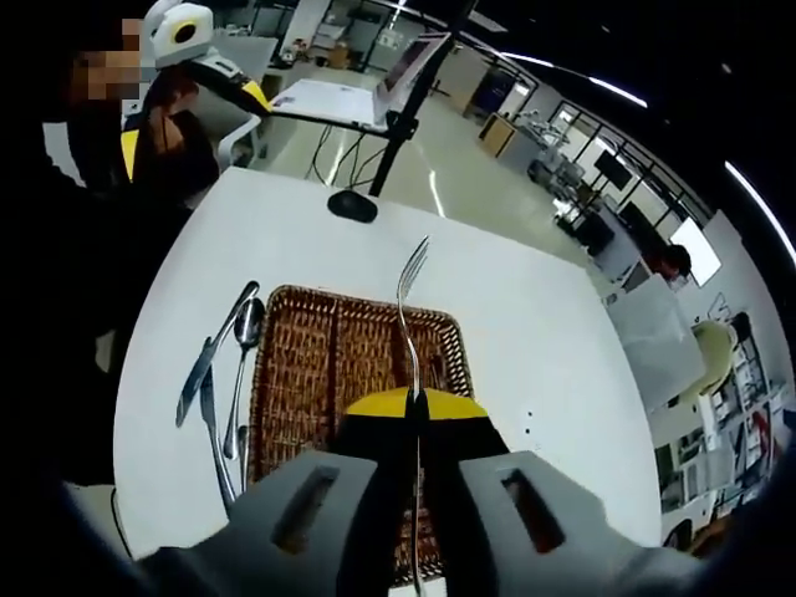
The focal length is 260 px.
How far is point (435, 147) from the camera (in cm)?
361.6
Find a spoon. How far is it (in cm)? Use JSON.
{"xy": [250, 317], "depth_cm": 27.0}
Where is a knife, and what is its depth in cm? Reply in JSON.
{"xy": [200, 370], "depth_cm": 22.0}
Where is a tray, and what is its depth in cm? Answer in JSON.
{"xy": [332, 348], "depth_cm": 31.5}
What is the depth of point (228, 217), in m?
0.370
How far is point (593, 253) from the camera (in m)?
3.656
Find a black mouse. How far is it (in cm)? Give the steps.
Location: (346, 204)
Edge pixels: (331, 196), (375, 218)
Apparent span = √((375 − 331)² + (218 − 196)²) = 49 px
Physical span ≈ 9.8 cm
Distance = focal length × physical span ÷ apparent span = 260 × 9.8 ÷ 49 = 52.0 cm
